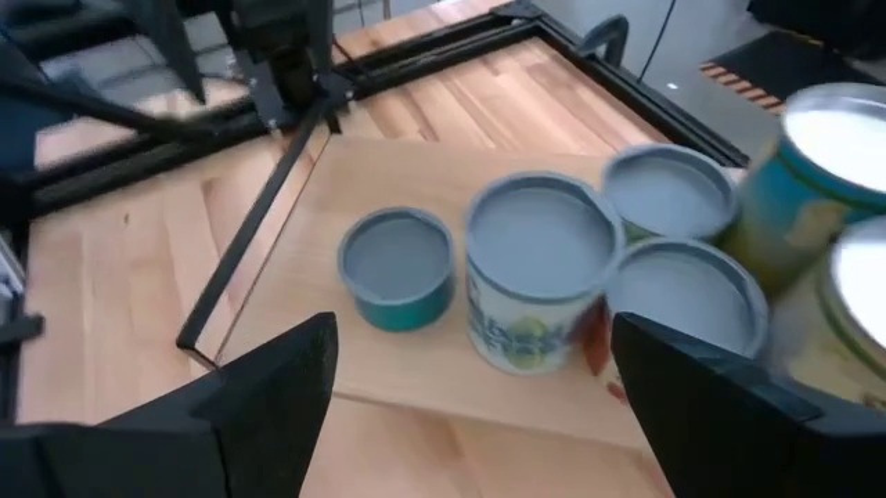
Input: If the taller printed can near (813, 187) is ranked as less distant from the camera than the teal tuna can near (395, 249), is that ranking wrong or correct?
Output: Correct.
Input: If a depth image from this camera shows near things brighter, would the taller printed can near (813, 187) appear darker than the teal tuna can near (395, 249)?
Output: No.
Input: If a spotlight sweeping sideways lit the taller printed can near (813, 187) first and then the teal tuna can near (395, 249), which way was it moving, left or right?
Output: Left.
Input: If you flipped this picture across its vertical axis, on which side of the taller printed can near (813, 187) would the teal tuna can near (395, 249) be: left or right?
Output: Right.
